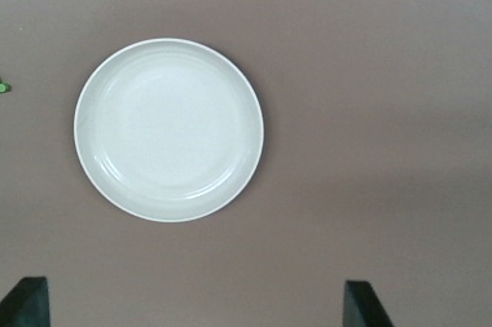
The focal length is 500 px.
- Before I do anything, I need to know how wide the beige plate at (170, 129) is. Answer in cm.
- around 20.0 centimetres
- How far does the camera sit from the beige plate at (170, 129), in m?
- around 0.545 metres
